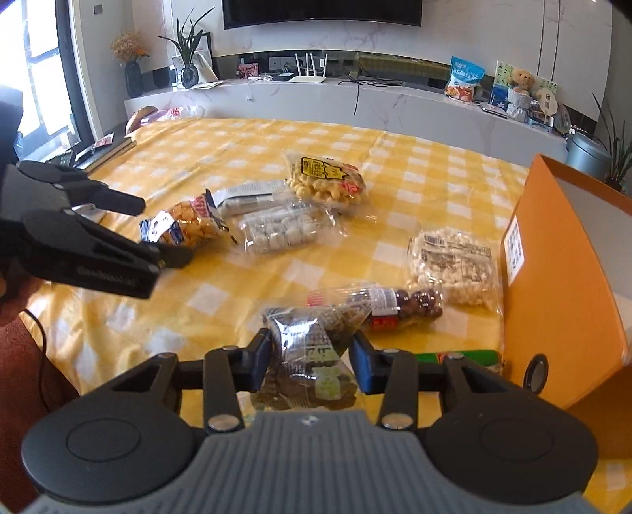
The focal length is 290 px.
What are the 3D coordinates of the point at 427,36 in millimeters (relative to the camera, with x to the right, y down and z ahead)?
(613, -1239, 1138)

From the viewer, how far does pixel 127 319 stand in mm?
216

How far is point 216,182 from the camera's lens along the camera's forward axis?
0.375 m

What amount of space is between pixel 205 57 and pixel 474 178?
2059 millimetres

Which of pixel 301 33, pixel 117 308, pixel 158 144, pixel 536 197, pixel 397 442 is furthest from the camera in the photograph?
pixel 301 33

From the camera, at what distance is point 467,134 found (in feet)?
4.043

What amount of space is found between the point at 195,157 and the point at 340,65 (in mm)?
1441

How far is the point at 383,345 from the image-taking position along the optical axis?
0.661ft

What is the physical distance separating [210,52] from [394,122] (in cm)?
140.3

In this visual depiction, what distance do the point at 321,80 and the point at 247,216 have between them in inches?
58.63

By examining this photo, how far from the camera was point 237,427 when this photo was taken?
2.17 inches

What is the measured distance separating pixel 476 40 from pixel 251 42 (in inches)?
54.25

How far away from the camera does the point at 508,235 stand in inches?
9.81

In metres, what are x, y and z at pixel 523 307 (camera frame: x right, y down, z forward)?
(0.154, 0.029, 0.176)

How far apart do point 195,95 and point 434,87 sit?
1.517 metres

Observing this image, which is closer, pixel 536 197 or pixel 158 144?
pixel 536 197

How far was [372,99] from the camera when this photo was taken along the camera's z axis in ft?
4.300

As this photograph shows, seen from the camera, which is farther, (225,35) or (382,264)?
(225,35)

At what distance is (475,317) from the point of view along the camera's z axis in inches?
8.42

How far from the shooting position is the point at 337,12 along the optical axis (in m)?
1.149

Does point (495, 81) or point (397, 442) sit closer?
point (397, 442)

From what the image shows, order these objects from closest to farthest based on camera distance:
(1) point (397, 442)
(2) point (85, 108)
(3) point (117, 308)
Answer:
1. (1) point (397, 442)
2. (3) point (117, 308)
3. (2) point (85, 108)

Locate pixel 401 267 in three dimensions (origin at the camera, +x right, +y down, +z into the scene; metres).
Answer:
(0.079, 0.000, 0.257)
